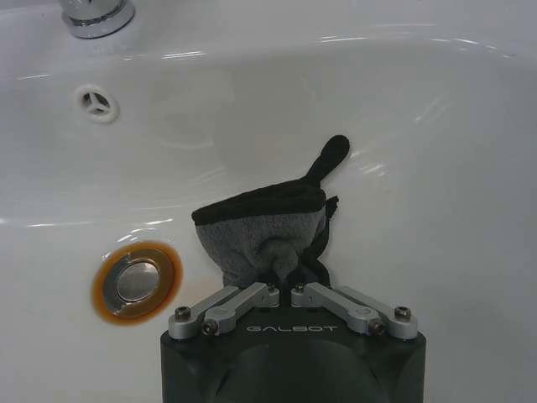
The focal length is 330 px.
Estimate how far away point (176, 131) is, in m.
0.245
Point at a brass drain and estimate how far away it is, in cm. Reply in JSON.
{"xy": [137, 281], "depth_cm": 25.2}
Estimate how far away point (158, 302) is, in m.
0.242
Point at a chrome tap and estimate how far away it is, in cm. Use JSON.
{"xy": [96, 14], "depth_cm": 22.3}
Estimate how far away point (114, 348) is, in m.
0.231
